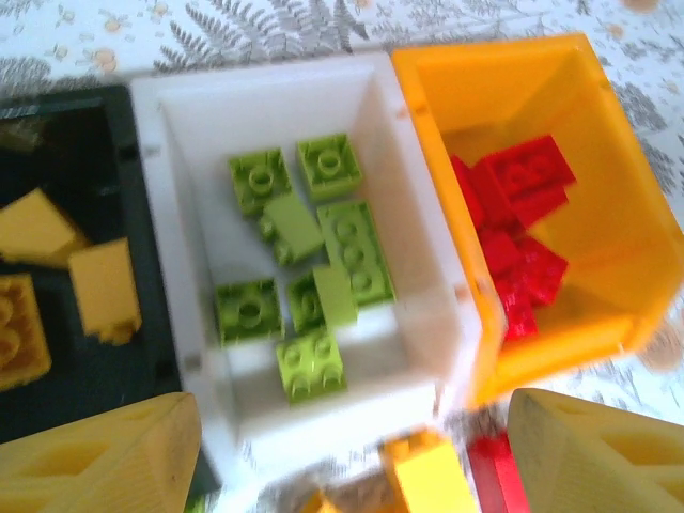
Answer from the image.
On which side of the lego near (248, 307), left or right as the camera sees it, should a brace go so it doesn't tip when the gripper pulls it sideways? right
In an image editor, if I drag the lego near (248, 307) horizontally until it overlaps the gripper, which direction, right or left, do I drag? right
